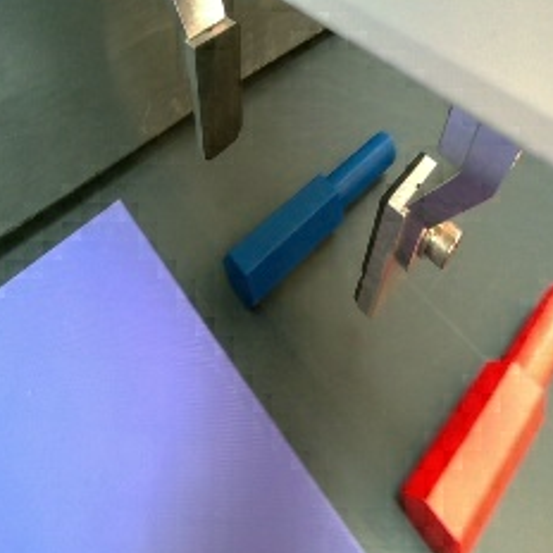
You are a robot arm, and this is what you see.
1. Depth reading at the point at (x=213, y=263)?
0.176 m
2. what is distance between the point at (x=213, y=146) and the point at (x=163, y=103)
0.069 m
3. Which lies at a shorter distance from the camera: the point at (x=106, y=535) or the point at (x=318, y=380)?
the point at (x=106, y=535)
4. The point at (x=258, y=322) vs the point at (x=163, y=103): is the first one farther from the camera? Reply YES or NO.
NO
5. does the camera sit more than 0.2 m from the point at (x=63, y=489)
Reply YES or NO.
NO
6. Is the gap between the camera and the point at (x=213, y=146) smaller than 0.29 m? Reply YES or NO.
YES
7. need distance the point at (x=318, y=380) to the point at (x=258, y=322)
0.032 m
